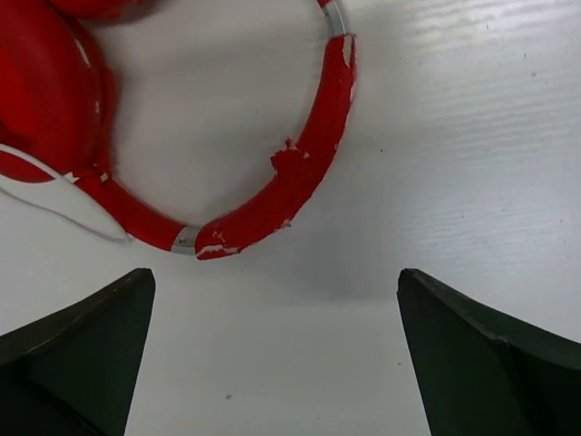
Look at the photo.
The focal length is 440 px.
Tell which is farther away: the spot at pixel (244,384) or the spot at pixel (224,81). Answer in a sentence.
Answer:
Of the spot at pixel (244,384) and the spot at pixel (224,81), the more distant from the viewpoint is the spot at pixel (244,384).
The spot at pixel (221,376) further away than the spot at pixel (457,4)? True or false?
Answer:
True.
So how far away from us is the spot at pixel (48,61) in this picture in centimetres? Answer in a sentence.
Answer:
The z-distance from the camera to the spot at pixel (48,61) is 18 centimetres.
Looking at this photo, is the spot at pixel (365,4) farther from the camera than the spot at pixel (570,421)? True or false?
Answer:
True.
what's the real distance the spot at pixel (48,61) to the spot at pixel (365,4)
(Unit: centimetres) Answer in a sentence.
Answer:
As the crow flies, the spot at pixel (48,61) to the spot at pixel (365,4) is 14 centimetres.
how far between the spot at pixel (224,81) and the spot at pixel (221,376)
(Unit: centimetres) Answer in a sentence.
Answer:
In the real scene, the spot at pixel (224,81) and the spot at pixel (221,376) are separated by 19 centimetres, point to point.
